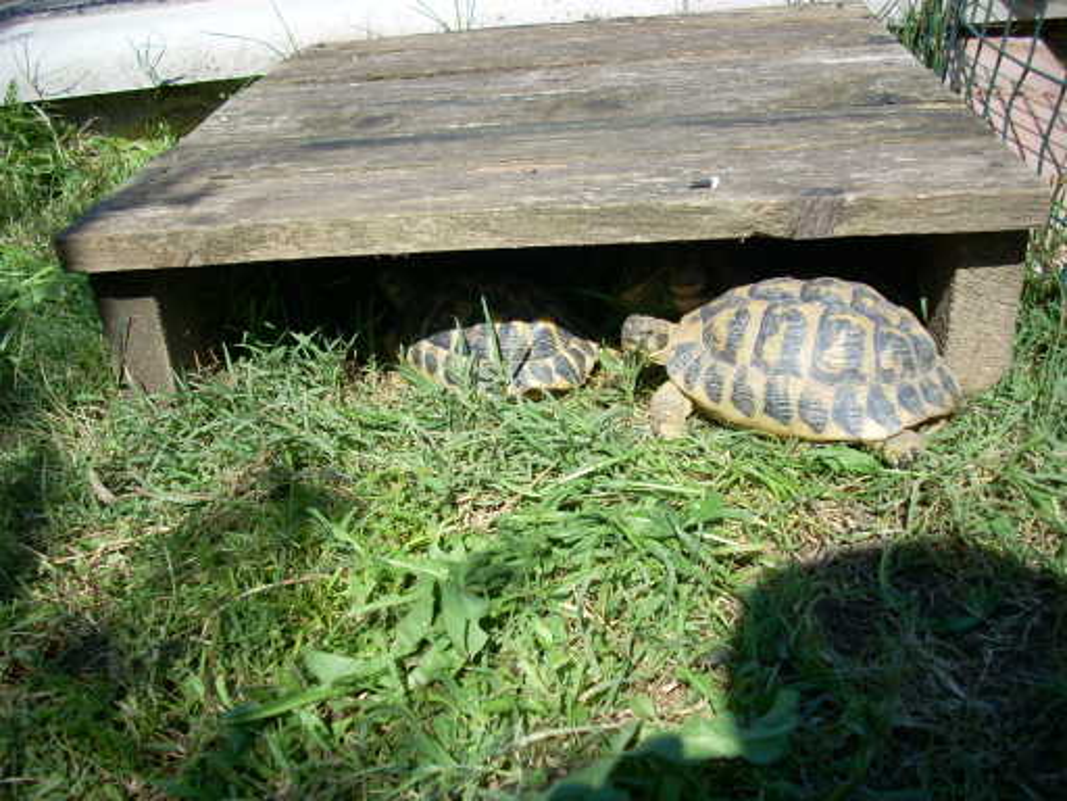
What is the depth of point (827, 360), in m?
0.699
